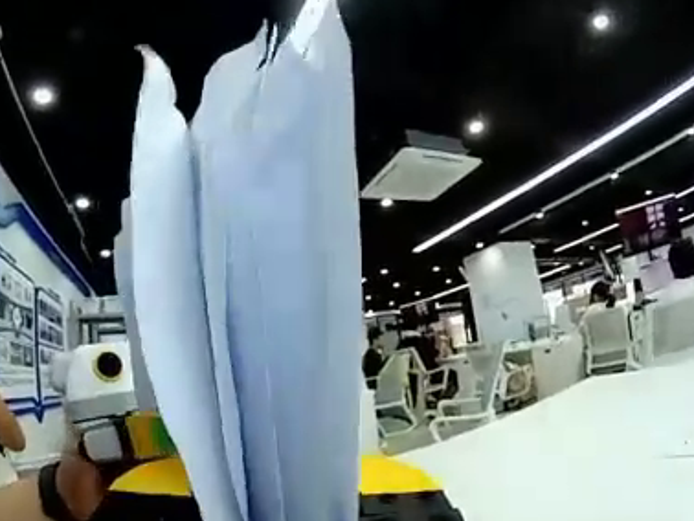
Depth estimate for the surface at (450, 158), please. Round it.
~335 centimeters
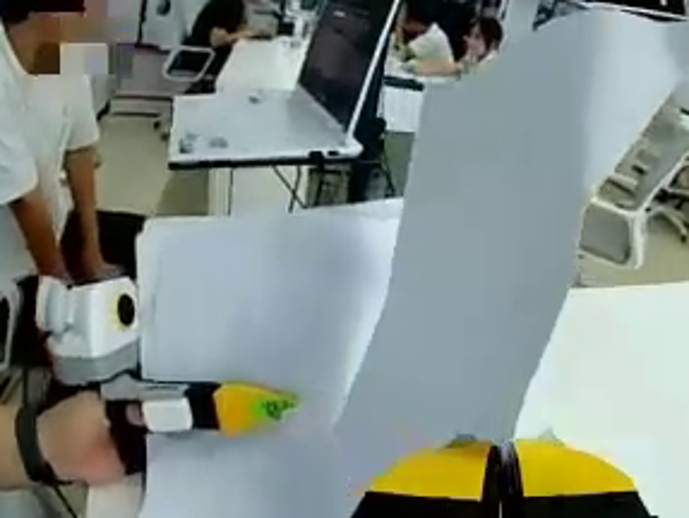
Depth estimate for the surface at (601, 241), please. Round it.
~171 centimeters
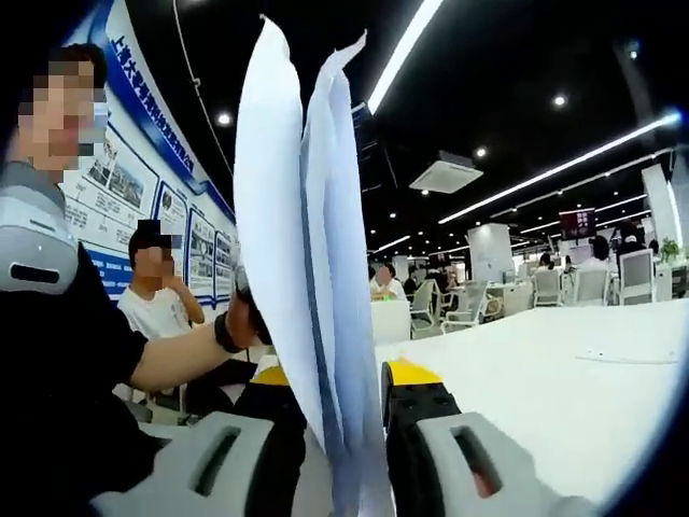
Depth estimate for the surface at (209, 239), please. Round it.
~290 centimeters
